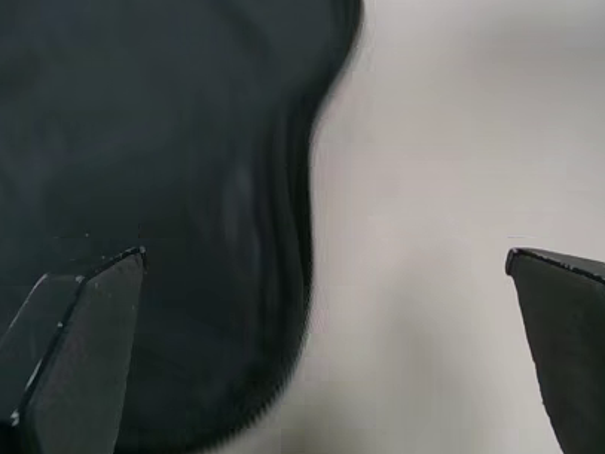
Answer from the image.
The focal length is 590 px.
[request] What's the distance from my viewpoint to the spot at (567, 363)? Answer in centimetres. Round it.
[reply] 9 cm, roughly.
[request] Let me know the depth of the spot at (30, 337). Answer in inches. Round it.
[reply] The camera is 3 in from the spot at (30, 337).
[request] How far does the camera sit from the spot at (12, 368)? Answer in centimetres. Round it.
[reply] It's about 6 cm away.
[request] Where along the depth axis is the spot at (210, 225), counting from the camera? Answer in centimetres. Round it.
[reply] Approximately 19 cm.
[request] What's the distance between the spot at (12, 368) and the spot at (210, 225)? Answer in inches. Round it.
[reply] Straight line: 5 in.
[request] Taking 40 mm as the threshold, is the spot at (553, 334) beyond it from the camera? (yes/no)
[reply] Yes.
